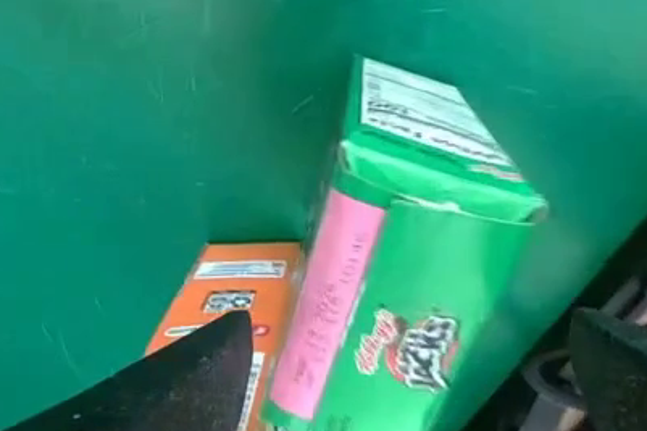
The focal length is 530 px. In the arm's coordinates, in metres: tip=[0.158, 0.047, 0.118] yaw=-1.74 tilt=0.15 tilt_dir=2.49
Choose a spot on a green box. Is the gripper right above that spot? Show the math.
Green box: at (412, 351)
Going straight down, the gripper lands at: (423, 338)
Offset right in the picture ≈ -0.003 m
Offset up in the picture ≈ -0.002 m
Picture right, in the arm's axes = (cos(yaw), sin(yaw)) = (cos(-1.74), sin(-1.74)) = (-0.168, -0.986)
Picture up, in the arm's axes = (-sin(yaw), cos(yaw)) = (0.986, -0.168)
Move = offset right * picture right + offset up * picture up = -0.003 * (-0.168, -0.986) + (-0.002) * (0.986, -0.168) = (-0.001, 0.003) m
New position = tip + move = (0.158, 0.047) + (-0.001, 0.003) = (0.157, 0.050) m
Length of the move = sqrt((-0.001)^2 + 0.003^2) = 0.003 m
Lined up (within 0.02 m)? 0.003 < 0.02, so yes
